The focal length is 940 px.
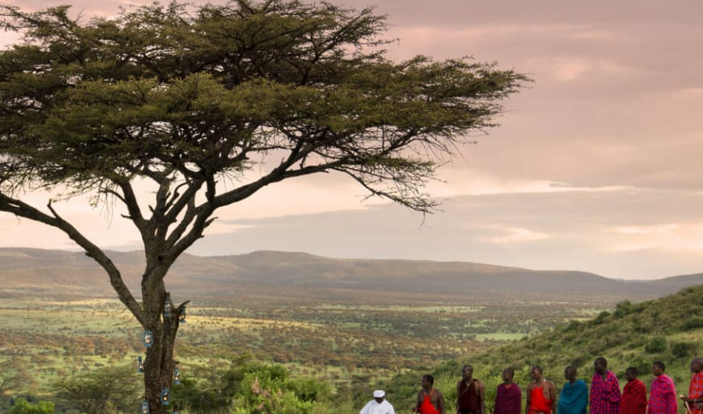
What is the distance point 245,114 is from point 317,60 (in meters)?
3.39

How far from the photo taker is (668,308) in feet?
182

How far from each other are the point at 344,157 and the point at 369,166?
0.61 meters

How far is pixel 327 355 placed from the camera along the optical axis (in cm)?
7913

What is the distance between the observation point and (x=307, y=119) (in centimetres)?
1906

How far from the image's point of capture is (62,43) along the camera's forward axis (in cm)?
1952

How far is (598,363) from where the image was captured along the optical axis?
17.3 metres

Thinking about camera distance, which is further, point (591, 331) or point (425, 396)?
point (591, 331)

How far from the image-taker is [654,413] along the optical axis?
16494mm

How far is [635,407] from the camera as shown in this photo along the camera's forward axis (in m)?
16.8

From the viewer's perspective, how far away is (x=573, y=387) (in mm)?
17406

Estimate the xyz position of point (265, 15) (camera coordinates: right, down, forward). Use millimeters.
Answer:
(-1812, -3974, 19570)

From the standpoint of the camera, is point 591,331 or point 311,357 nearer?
point 591,331

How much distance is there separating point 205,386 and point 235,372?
139cm

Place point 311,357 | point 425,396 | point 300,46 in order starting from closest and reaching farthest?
point 425,396 < point 300,46 < point 311,357

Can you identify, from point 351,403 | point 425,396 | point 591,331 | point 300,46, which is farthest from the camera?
point 591,331

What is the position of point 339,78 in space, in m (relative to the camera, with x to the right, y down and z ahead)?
(-0.31, -2.85, 21.11)

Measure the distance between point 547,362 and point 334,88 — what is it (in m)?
35.4

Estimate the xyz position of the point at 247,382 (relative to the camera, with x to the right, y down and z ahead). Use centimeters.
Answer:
(-378, 631, 3384)

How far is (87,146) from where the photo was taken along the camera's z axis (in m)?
18.8

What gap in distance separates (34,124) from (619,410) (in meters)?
12.4

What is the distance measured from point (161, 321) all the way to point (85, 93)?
15.6ft

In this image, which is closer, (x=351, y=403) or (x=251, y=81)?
(x=251, y=81)
